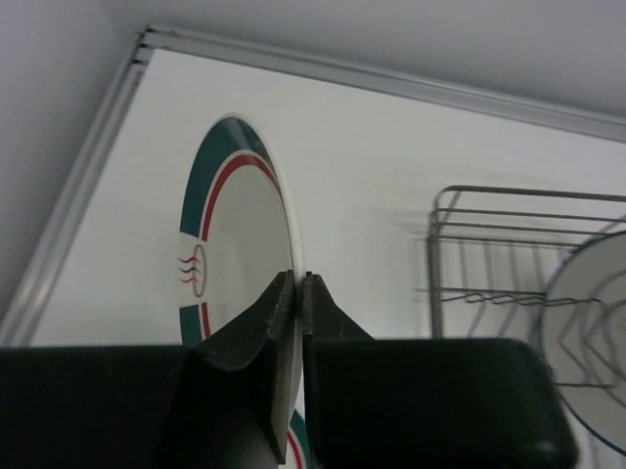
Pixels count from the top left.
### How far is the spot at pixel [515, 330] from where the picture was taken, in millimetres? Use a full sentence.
The estimated depth of the spot at pixel [515, 330] from the camera is 438 millimetres.

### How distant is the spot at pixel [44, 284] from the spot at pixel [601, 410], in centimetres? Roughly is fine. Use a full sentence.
The estimated distance from the spot at pixel [44, 284] to the spot at pixel [601, 410] is 61 centimetres.

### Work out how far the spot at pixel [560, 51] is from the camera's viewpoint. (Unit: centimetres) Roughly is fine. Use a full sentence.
The camera sees the spot at pixel [560, 51] at a depth of 50 centimetres.

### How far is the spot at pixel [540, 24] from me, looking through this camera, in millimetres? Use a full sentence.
The spot at pixel [540, 24] has a depth from the camera of 472 millimetres.

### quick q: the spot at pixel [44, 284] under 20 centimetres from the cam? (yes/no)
No

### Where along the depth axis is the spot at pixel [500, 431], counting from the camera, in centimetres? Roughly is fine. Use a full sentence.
Along the camera's viewing axis, the spot at pixel [500, 431] is 3 centimetres out.

